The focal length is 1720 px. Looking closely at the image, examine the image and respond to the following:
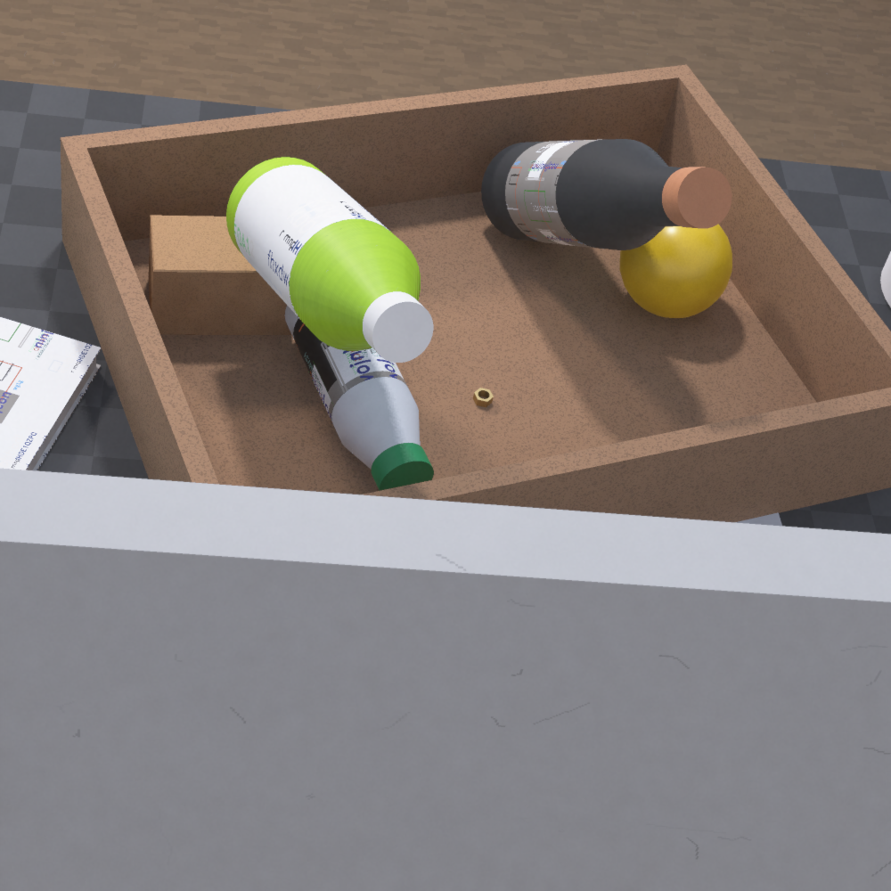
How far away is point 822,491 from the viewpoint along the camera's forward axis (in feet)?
3.101

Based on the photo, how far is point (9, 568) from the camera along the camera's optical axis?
36.4 centimetres

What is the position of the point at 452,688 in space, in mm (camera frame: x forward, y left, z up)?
(402, -2, -57)

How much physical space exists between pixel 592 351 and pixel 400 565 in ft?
2.131

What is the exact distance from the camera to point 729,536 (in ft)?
1.274

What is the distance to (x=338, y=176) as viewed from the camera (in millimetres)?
1036

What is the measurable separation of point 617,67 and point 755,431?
1523mm

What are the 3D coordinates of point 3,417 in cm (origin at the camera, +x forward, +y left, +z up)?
(88.8, 22.9, 1.5)

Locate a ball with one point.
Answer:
[678, 271]

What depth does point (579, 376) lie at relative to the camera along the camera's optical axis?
0.990 meters

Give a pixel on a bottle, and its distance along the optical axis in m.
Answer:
(598, 193), 0.907 m

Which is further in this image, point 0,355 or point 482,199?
point 482,199

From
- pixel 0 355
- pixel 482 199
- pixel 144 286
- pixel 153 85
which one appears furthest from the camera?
pixel 153 85

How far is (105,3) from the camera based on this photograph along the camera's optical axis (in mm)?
2237

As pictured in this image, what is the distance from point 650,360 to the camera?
1008 millimetres

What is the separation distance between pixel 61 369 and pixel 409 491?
0.223 m

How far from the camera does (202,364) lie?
3.120ft

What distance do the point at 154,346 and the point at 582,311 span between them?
0.942ft

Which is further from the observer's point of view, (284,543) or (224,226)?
(224,226)
